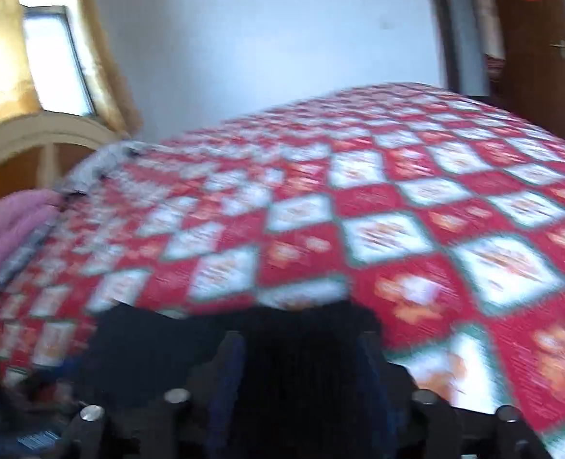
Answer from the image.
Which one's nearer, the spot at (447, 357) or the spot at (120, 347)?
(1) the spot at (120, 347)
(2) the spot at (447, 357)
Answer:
(2)
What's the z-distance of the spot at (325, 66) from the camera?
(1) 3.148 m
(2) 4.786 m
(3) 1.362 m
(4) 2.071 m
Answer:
(4)
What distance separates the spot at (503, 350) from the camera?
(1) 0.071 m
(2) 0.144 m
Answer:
(2)
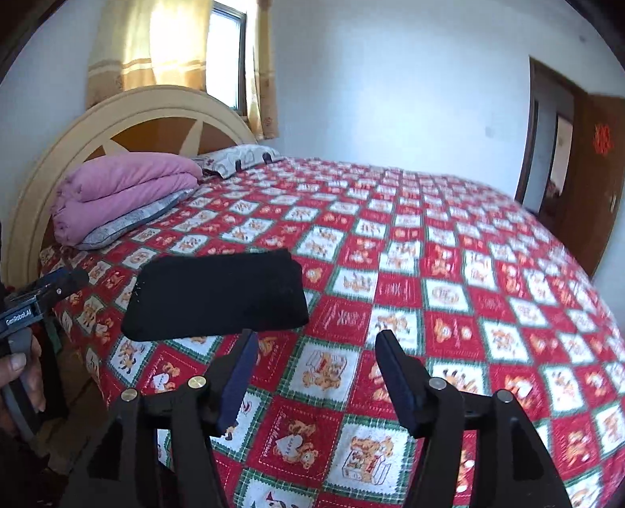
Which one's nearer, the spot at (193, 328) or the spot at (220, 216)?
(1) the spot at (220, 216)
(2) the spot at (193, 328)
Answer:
(2)
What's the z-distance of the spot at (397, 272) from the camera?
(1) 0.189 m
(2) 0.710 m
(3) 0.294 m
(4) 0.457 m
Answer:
(4)
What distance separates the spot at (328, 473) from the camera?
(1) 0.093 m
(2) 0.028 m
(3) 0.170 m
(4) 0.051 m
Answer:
(3)
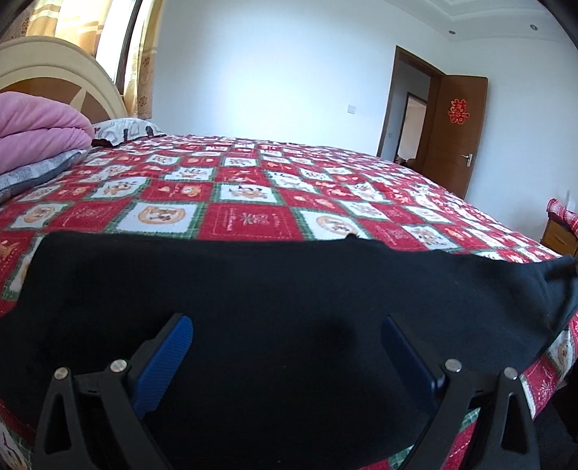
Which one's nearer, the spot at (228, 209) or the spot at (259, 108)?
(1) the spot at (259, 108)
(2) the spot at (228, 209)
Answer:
(2)
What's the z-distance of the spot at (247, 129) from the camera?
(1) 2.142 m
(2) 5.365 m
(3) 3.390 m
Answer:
(1)
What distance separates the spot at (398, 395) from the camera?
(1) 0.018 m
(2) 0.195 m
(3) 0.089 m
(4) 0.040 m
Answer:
(3)
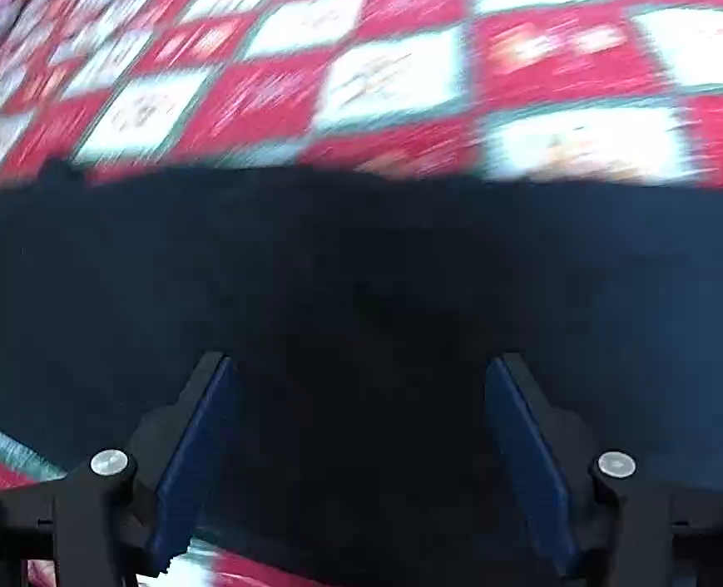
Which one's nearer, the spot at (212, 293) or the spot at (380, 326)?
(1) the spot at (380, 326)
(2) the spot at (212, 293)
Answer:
(1)
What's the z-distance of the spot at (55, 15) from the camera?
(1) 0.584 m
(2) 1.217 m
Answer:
(1)
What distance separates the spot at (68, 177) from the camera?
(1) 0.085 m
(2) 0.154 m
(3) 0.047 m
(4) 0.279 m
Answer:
(4)
